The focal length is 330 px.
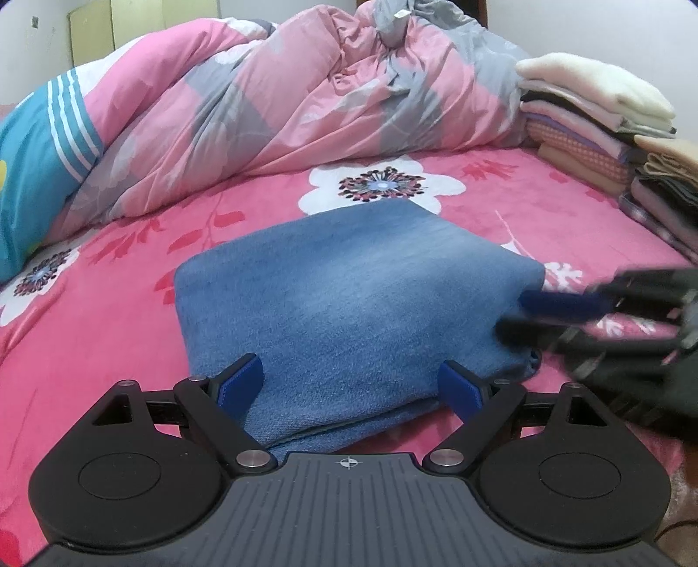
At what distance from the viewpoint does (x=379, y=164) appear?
52.8 cm

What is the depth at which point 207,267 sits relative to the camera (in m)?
0.225

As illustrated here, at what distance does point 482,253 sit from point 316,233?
12.5cm

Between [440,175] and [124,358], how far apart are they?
0.481 meters

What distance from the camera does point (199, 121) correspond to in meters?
0.435

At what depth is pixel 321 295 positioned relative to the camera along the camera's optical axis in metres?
0.197

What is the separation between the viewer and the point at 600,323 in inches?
7.87

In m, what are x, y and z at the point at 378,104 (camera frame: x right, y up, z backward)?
(0.048, 0.308, -0.491)

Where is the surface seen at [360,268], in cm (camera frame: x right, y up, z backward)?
(0.7, 1.3, -21.4)

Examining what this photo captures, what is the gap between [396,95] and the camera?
0.496 metres

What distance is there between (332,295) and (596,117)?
0.519 m

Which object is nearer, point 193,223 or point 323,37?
point 193,223

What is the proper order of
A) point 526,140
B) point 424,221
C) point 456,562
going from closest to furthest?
point 456,562 < point 424,221 < point 526,140

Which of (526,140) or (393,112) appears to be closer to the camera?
(393,112)

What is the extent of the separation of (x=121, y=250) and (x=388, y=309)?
0.412 meters

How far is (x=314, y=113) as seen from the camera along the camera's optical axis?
0.505 meters

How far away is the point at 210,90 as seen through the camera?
0.446m

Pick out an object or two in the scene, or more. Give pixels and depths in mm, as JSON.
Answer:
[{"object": "pink floral bed", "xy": [109, 326], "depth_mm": 250}]
